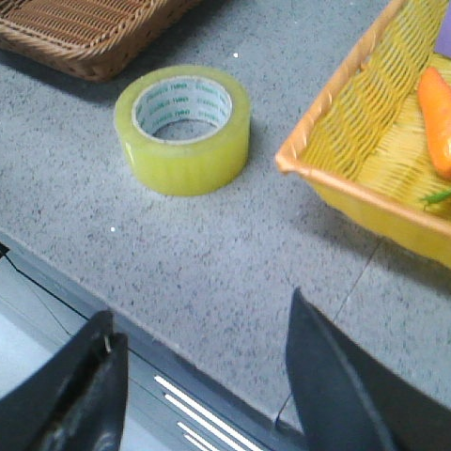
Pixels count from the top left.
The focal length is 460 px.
- range to the brown basket seen at <52, 25>: 0.526 meters
- the tape - width: 0.105 meters
- the yellow basket seen at <357, 146> depth estimate: 0.361 meters
- camera range to the tape: 0.357 meters
